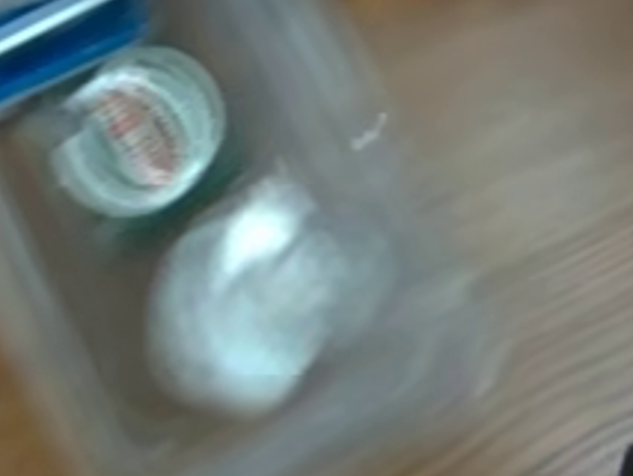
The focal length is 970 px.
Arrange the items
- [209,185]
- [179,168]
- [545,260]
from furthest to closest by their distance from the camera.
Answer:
1. [545,260]
2. [209,185]
3. [179,168]

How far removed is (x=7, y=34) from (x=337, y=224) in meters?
0.165

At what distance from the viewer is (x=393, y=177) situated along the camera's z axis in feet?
1.388

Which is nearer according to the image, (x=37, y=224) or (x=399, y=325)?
(x=37, y=224)

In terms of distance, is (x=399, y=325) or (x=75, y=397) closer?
(x=75, y=397)

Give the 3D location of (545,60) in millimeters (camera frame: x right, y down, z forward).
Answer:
(101, -81, 454)

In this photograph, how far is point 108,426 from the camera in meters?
0.371

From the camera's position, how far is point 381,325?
16.21 inches

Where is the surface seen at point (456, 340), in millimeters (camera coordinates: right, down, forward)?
(55, 41, 421)

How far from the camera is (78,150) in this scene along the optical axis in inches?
13.87

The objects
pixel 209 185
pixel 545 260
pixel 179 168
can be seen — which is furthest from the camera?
pixel 545 260

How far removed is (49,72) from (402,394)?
0.192 metres

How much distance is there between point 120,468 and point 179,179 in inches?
4.43

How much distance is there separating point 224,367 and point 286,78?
124mm

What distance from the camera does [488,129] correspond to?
0.440 meters

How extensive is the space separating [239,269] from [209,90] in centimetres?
7.6

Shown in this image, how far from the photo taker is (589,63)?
1.512ft

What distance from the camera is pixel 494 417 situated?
422 millimetres

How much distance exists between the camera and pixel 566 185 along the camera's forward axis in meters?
0.447

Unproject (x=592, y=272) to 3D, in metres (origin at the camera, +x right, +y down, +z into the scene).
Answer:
(0.116, 0.013, 0.445)

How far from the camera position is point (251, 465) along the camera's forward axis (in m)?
0.387

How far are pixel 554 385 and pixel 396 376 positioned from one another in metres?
0.069
